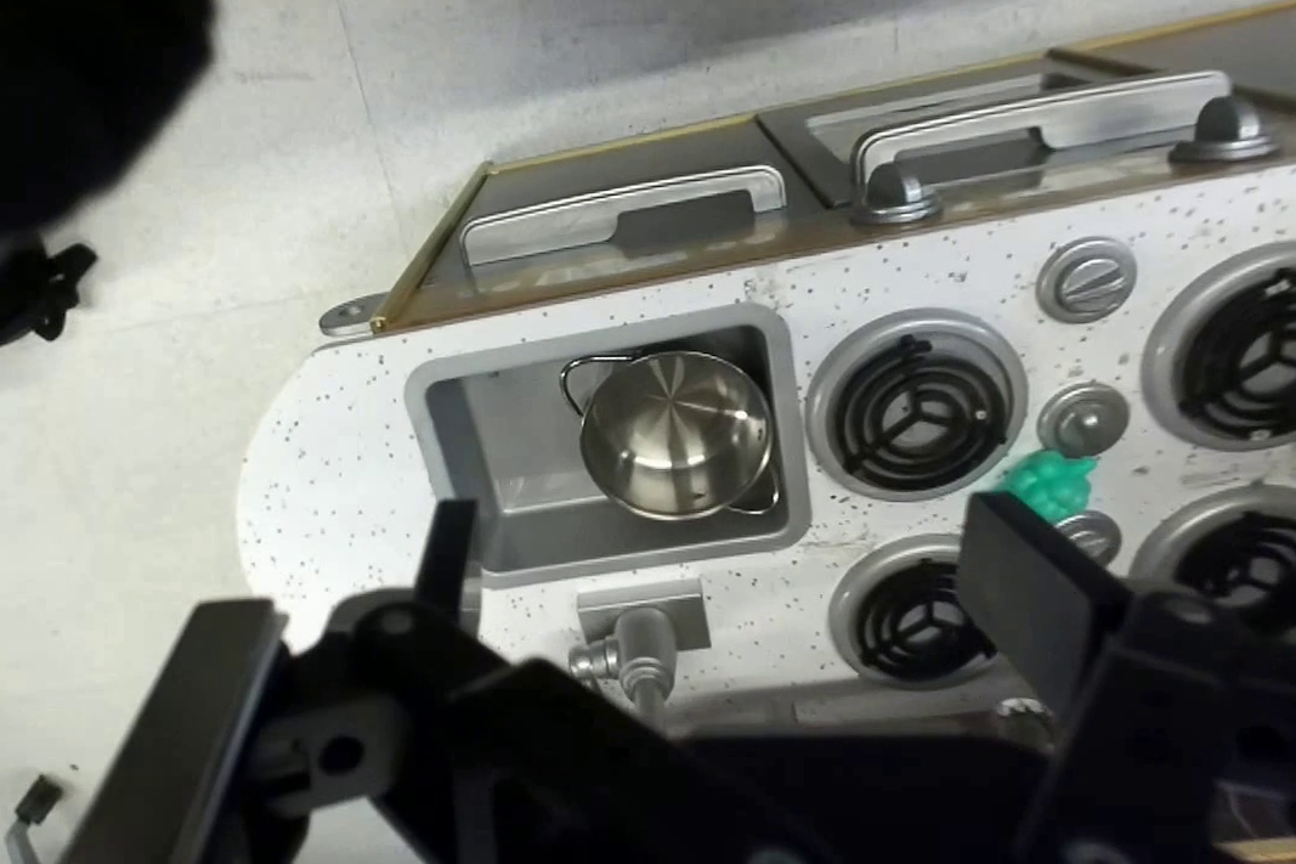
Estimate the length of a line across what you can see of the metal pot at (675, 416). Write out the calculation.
Real span ≈ 13.6 cm
Opposite edges: (579, 442), (773, 427)
Apparent span = √((773 - 579)² + (442 - 427)²) = 195 px
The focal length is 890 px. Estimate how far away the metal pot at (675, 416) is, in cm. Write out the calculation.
Depth = focal length · real span / apparent span = 890 · 13.6 / 195 = 62.1 cm
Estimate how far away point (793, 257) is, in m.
0.553
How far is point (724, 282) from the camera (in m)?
0.559
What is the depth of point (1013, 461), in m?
0.596
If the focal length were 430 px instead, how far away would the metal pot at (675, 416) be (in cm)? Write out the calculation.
Depth = focal length · real span / apparent span = 430 · 13.6 / 195 = 30.0 cm
